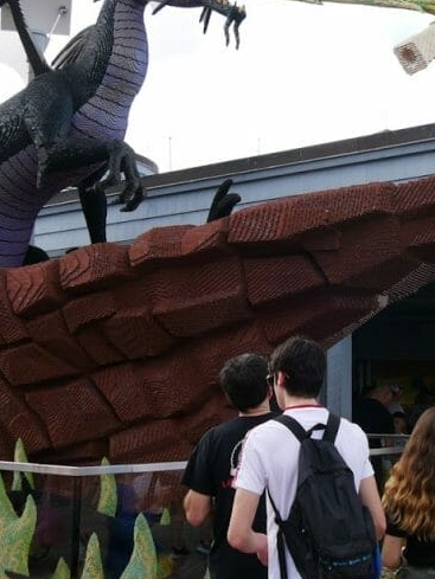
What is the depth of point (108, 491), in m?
3.781
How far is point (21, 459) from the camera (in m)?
3.920
